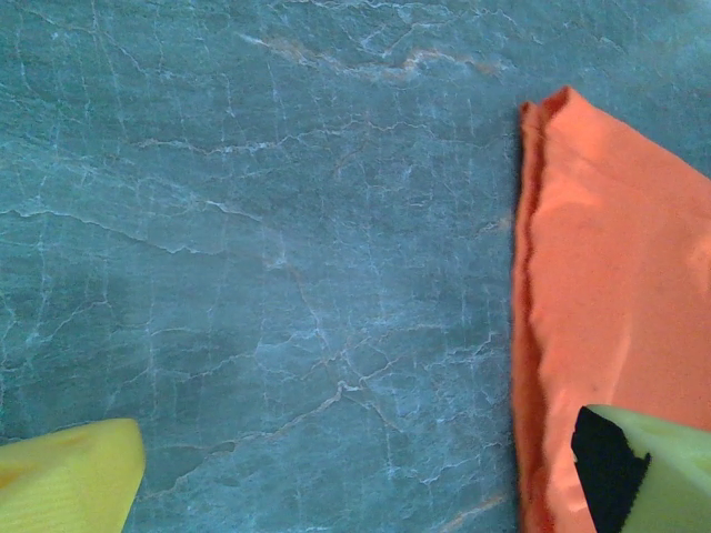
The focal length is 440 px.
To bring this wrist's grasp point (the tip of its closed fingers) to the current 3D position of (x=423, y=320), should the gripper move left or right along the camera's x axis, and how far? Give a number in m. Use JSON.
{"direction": "right", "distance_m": 0.039}

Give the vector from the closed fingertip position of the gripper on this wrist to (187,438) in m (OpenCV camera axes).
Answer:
(-0.065, 0.032, 0.077)

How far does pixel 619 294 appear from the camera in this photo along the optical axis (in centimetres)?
32.1

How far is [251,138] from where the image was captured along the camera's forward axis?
19.4 centimetres

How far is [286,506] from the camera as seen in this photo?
0.189 metres

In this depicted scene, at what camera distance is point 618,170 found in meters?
0.327

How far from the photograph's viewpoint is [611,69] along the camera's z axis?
0.362 meters

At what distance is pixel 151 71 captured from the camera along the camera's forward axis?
0.174 metres

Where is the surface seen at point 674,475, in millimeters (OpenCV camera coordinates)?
(49, 32, 66)

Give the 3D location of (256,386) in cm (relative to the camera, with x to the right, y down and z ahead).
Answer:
(-4.0, 5.1, 18.7)

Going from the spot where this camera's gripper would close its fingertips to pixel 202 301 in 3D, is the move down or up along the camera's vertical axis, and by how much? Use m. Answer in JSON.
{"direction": "up", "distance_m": 0.021}

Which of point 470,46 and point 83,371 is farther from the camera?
point 470,46

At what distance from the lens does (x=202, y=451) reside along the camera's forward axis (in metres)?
0.173

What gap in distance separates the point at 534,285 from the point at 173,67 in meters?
0.235

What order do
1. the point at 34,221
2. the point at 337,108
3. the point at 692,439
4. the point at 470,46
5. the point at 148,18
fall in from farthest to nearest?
the point at 470,46, the point at 337,108, the point at 148,18, the point at 34,221, the point at 692,439

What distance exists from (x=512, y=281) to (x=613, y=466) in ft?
0.674

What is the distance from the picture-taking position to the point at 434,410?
23.6 centimetres

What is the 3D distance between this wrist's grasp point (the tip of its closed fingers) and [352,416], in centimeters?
12.2

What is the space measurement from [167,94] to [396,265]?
132mm

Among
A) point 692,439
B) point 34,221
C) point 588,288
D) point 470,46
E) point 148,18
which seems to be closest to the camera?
point 692,439

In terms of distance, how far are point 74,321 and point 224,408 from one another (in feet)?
0.215

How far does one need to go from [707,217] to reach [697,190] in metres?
0.030

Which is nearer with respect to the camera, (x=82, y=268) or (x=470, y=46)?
(x=82, y=268)

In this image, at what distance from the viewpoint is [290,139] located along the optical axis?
0.668 ft

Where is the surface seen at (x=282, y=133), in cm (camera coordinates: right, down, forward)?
(-3.1, -6.2, 20.2)

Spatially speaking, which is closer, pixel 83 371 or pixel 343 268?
pixel 83 371
